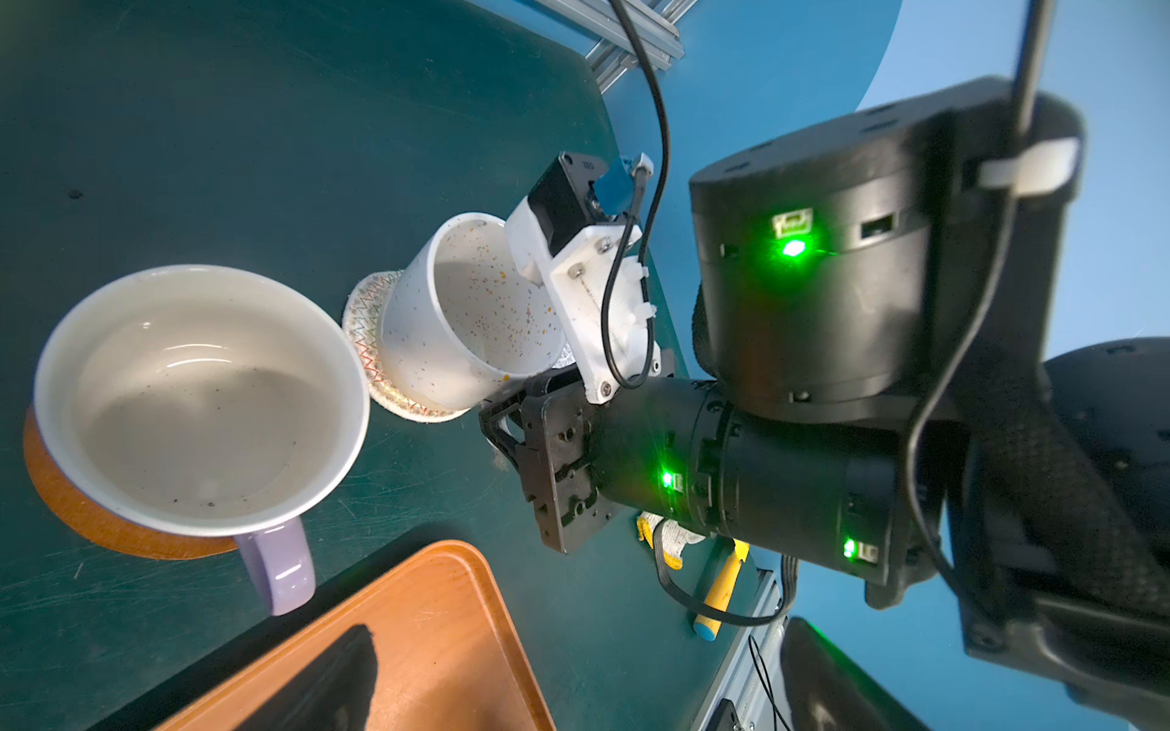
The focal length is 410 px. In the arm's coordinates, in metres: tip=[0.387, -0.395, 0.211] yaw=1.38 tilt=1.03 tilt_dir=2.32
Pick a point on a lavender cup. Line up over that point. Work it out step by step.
Lavender cup: pixel (197, 406)
Going straight down, the gripper lands at: (325, 580)
Offset right in the picture ≈ -0.069 m
Offset up in the picture ≈ 0.078 m
Picture right, in the arm's axes = (cos(yaw), sin(yaw)) = (cos(1.38), sin(1.38)) = (0.190, 0.982)
Picture up, in the arm's axes = (-sin(yaw), cos(yaw)) = (-0.982, 0.190)
Move = offset right × picture right + offset up × picture up = -0.069 × (0.190, 0.982) + 0.078 × (-0.982, 0.190) = (-0.090, -0.053) m
Target = tip + move = (0.387, -0.395) + (-0.090, -0.053) = (0.297, -0.448) m
Length of the move = √((-0.090)² + (-0.053)²) = 0.104 m
Lined up before the move (within 0.02 m)? 0.104 ≥ 0.02, so no
